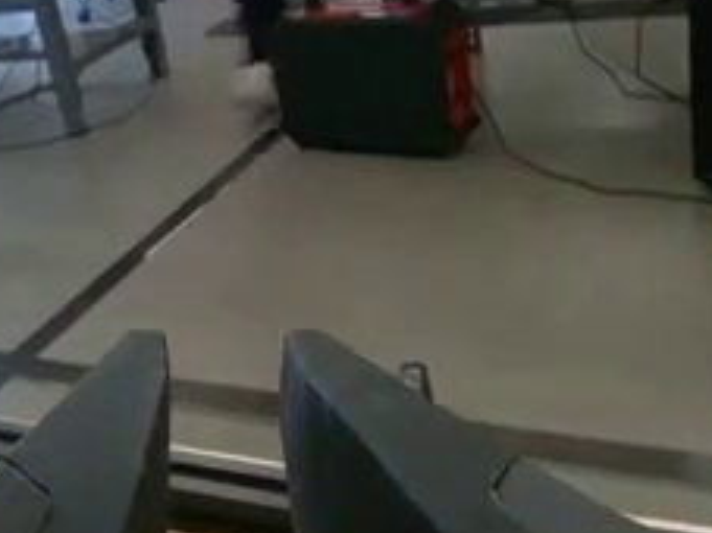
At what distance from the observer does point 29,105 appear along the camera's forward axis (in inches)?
144.72

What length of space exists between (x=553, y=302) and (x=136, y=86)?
2113mm

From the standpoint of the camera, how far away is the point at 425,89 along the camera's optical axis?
262.4 cm

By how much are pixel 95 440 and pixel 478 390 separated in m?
1.764

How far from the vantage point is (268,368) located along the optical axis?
193.4 centimetres

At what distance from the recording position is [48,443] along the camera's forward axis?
7.6 cm

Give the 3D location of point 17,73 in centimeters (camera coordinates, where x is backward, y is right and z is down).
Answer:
(-405.3, -139.3, -79.6)

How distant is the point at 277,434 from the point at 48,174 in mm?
1577

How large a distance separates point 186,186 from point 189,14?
1913mm

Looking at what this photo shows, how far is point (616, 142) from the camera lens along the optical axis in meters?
2.635

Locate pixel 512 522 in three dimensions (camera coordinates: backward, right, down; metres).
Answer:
(-0.072, 0.010, 0.017)

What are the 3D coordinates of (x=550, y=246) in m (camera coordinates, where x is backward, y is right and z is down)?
(-2.222, 0.383, -0.044)

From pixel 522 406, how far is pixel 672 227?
67.0cm

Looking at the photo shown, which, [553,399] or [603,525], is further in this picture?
[553,399]

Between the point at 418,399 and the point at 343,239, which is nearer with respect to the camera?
the point at 418,399

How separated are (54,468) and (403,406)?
0.031m

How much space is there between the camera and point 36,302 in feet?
7.461

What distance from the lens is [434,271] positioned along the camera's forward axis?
2198 millimetres

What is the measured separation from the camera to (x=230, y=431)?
5.820 ft

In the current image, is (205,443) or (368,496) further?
(205,443)

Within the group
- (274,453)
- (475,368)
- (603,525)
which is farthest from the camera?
(475,368)

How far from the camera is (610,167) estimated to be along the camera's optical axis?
251.9 cm

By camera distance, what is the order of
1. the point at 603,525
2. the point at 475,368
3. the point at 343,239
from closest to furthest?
the point at 603,525 < the point at 475,368 < the point at 343,239
